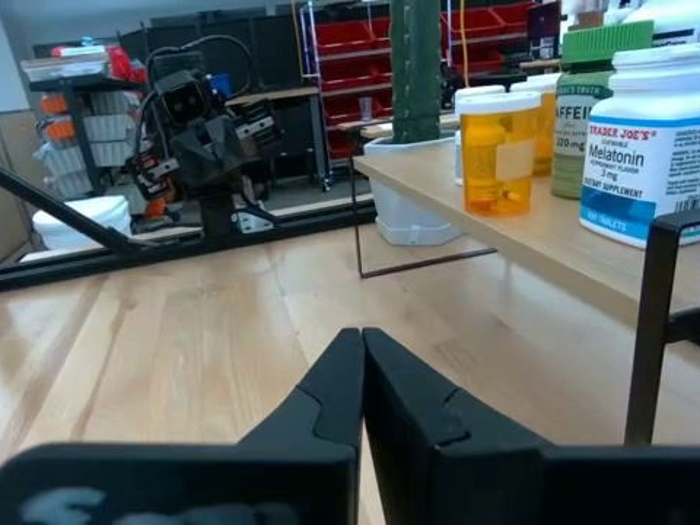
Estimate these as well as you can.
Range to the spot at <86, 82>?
Close to 2.376 m.
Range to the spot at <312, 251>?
Close to 0.684 m.
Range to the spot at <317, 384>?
Close to 0.076 m.
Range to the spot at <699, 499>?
Close to 0.038 m.
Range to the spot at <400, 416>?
Close to 0.072 m.
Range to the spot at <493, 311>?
Close to 0.481 m.
